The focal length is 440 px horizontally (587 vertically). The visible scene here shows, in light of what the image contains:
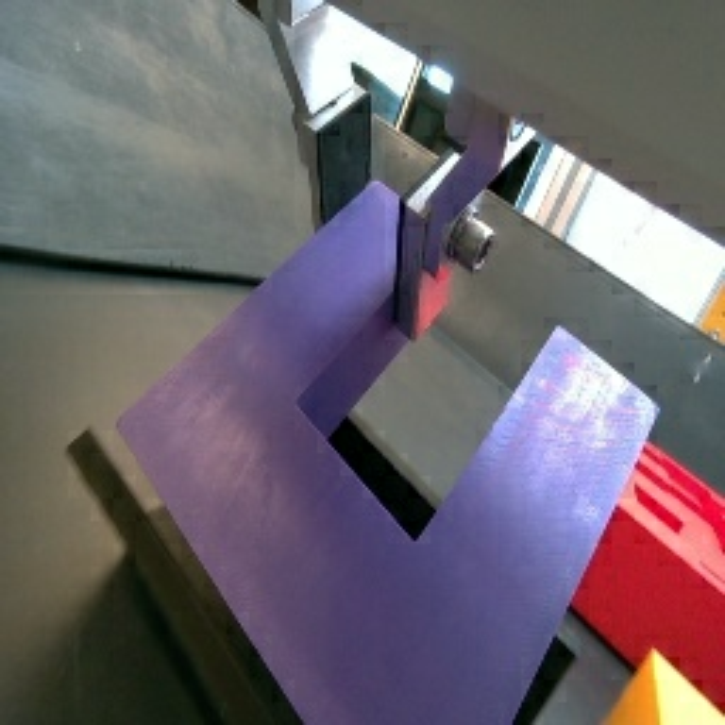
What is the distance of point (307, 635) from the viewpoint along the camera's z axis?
0.420 ft

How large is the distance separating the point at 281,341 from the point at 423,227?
0.209 ft

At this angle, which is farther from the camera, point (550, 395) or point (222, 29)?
point (222, 29)

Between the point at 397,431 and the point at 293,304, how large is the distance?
0.460 feet

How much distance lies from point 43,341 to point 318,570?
0.481ft

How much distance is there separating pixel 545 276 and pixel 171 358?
446 millimetres

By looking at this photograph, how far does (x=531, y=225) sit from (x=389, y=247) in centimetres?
40.2

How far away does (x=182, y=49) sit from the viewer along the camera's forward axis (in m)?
0.338

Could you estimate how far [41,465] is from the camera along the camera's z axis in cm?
14.6

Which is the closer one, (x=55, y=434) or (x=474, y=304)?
(x=55, y=434)

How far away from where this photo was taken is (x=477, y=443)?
1.186 ft

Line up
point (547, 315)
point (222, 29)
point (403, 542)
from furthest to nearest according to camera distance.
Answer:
point (547, 315) > point (222, 29) > point (403, 542)

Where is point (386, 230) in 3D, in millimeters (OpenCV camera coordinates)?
(15, -45, 202)

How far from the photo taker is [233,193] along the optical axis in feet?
1.168

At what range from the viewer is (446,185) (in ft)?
0.517

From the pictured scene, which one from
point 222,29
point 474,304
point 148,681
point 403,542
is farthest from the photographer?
point 474,304

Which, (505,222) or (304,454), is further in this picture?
(505,222)

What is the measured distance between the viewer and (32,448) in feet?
0.490

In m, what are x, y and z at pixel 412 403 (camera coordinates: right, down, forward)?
(0.046, 0.025, 0.353)

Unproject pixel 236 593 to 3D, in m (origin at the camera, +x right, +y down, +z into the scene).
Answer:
(-0.035, 0.052, 0.131)

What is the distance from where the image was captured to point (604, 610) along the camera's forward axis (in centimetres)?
23.2

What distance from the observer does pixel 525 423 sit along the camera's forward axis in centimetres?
16.0

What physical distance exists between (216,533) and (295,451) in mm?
33
